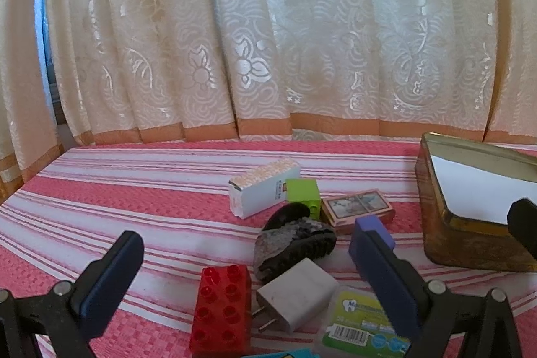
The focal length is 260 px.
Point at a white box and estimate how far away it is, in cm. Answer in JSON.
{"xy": [257, 190], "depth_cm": 25.0}
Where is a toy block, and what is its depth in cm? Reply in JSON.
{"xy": [222, 314], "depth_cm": 12.8}
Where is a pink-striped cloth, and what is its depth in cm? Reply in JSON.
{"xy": [167, 193], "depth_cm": 31.2}
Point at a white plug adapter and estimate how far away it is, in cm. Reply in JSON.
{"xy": [299, 294], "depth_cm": 15.3}
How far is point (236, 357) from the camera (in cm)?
10.9
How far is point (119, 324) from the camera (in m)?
0.15
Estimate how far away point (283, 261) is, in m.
0.18
